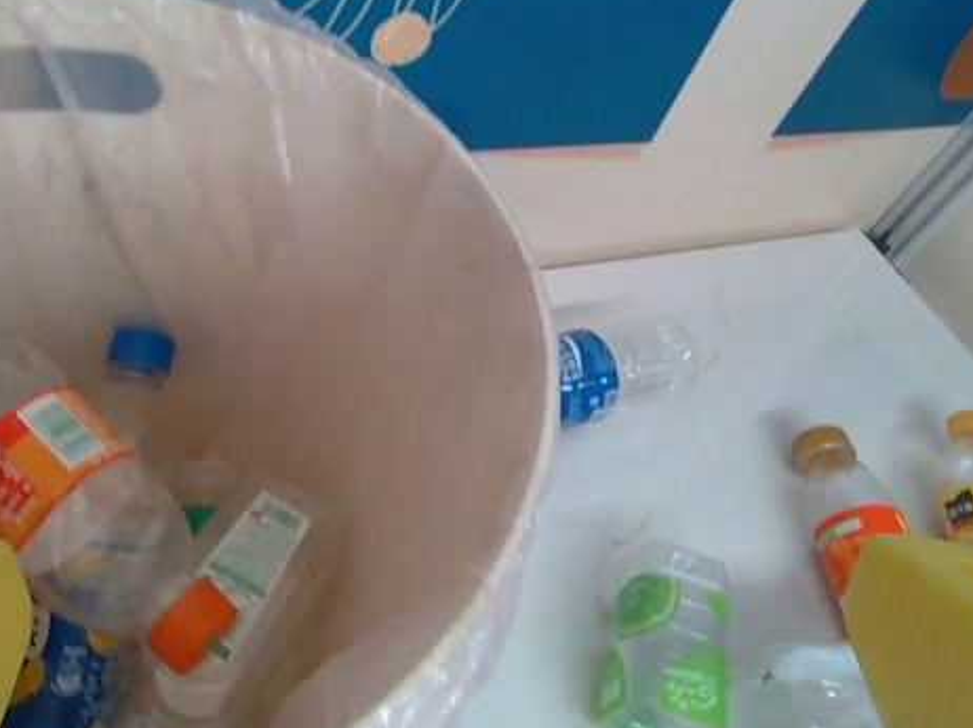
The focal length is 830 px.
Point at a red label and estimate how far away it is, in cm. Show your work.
Location: (839, 537)
Opposite edges: (825, 566), (887, 505)
Apparent size = √((887 − 825)² + (566 − 505)²) = 87 px
Physical size ≈ 5.6 cm
Depth = focal length × physical size ÷ apparent size = 830 × 5.6 ÷ 87 = 53.4 cm
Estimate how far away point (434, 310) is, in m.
0.297
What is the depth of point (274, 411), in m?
0.412
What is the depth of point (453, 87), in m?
0.508
